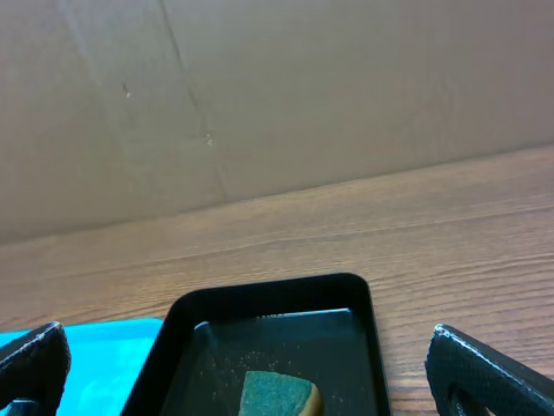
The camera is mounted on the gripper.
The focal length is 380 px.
Operator: what's the in-plane offset to the sponge from the tool tip's line
Measure in inches. Format: JSON Positive means right and down.
Robot: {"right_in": 0.9, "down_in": 6.1}
Operator: What's the distance to the sponge from the camera position, in inches? Format: JSON
Robot: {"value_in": 10.2}
